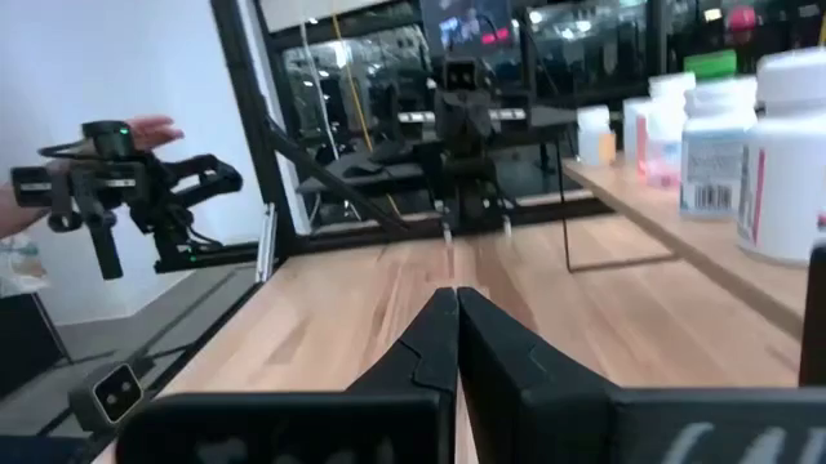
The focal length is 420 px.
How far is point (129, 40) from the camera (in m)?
2.51
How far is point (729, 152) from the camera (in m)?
0.25
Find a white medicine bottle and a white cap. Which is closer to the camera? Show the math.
White medicine bottle: at (720, 101), depth ≈ 26.5 cm
White cap: at (793, 70), depth ≈ 18.7 cm
Comparison: 18.7 < 26.5
Closer: white cap
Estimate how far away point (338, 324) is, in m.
0.51
